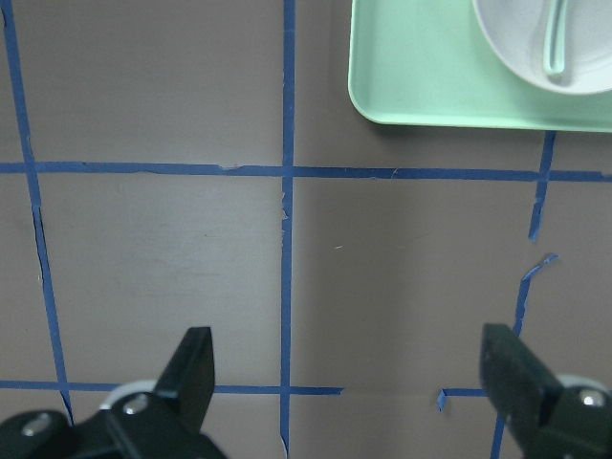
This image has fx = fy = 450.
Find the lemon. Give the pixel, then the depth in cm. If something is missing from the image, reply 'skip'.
skip
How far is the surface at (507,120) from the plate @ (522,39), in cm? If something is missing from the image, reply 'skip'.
6.8cm
